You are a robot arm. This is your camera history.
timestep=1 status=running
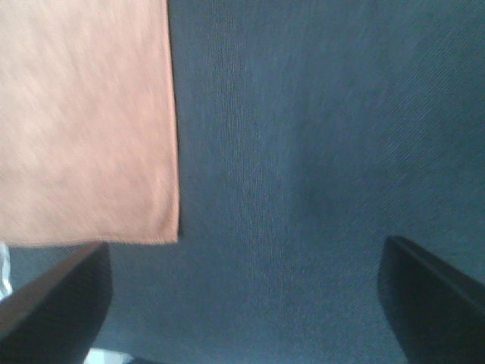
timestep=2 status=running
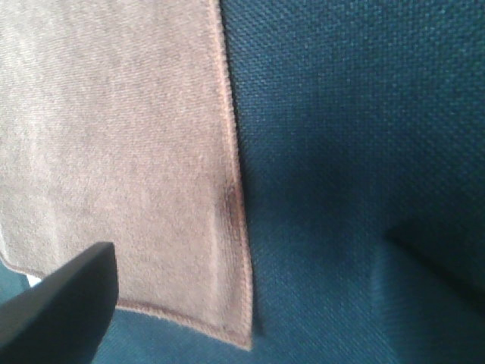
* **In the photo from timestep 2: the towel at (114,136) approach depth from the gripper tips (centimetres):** 7
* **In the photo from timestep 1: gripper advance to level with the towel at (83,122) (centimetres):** 20
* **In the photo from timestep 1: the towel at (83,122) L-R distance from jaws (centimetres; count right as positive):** -12
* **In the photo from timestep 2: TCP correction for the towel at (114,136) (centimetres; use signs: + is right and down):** (-6, -2)
